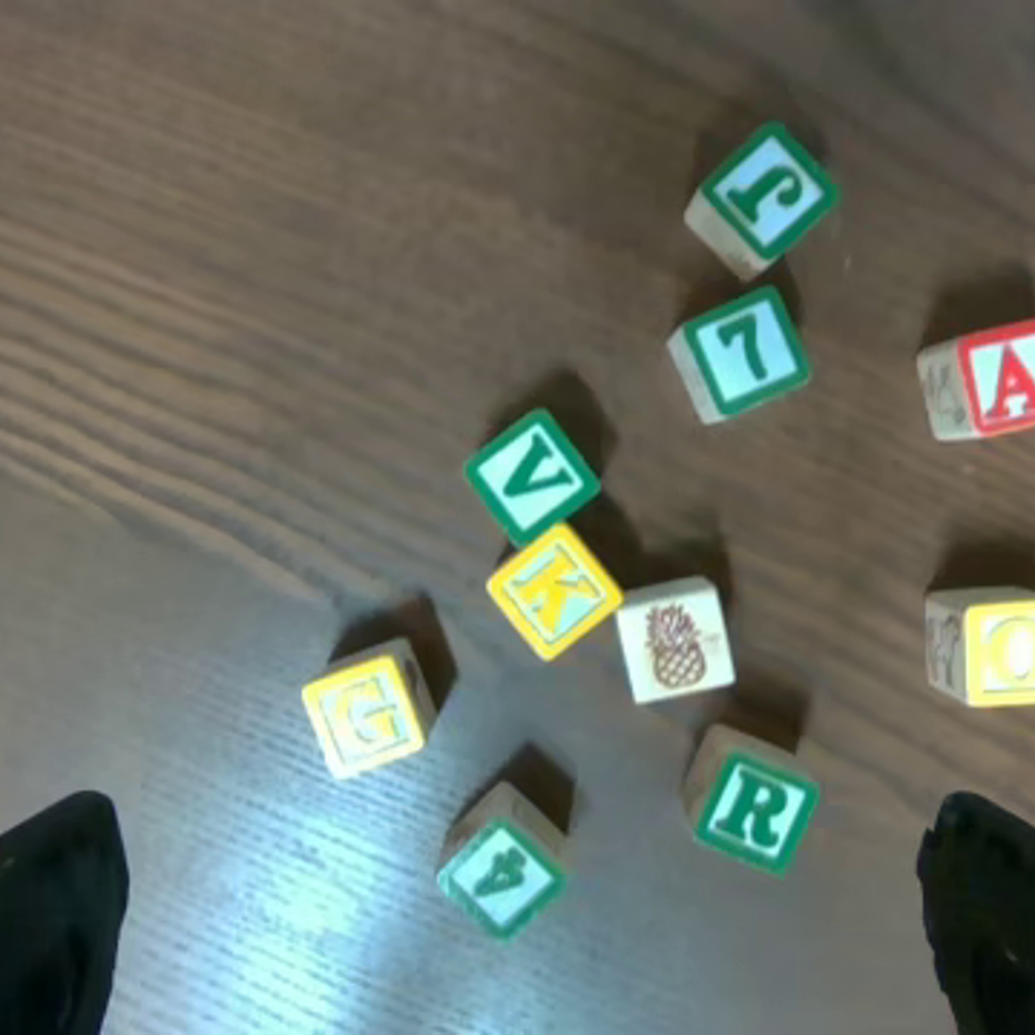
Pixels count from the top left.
Input: What width must the gripper clear to close on the yellow cube near (x=556, y=593), in mm? Digits only.
Output: 30
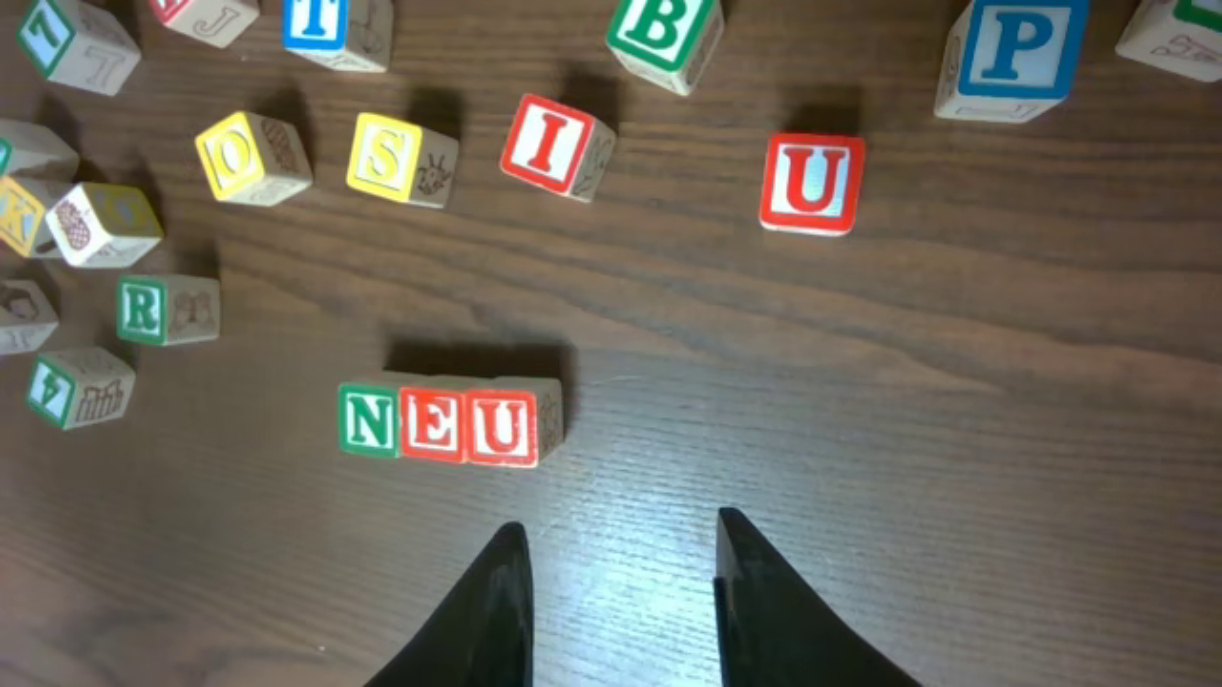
Input: What width must the gripper clear to close on the red-edged cube near (x=816, y=163), in mm? Digits only.
Output: 30
